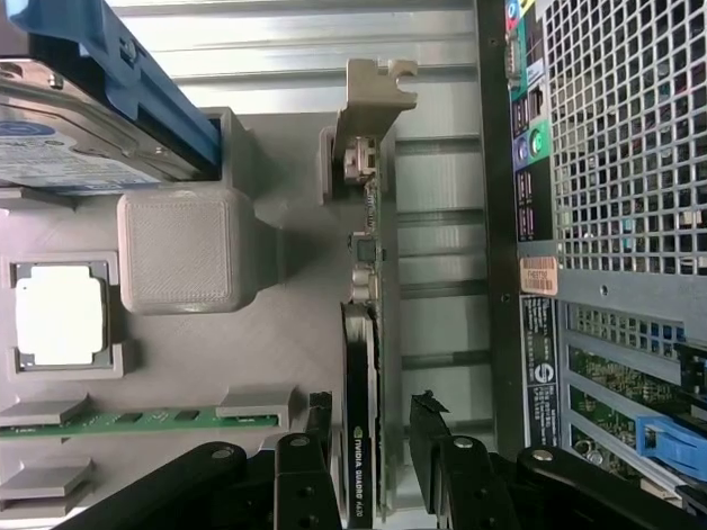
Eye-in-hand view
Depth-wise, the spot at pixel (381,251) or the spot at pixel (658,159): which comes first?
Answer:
spot at pixel (658,159)
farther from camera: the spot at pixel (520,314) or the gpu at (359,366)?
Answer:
spot at pixel (520,314)
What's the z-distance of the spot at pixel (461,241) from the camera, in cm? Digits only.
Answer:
24.9
